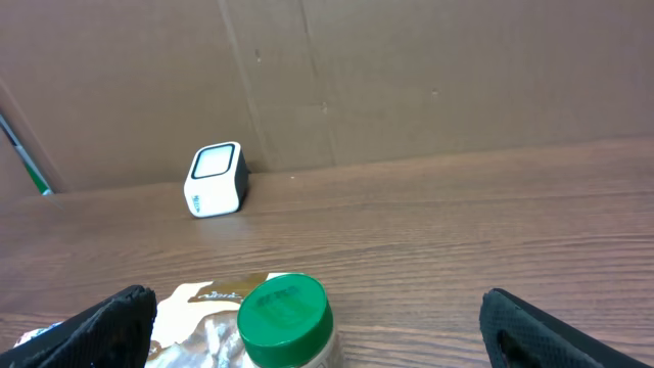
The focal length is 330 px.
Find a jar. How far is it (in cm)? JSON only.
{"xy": [286, 317], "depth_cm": 22.3}
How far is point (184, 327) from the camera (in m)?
0.307
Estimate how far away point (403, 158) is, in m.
0.630
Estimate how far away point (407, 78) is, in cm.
56.4
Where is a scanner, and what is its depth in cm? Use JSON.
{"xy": [214, 179], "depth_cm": 55.5}
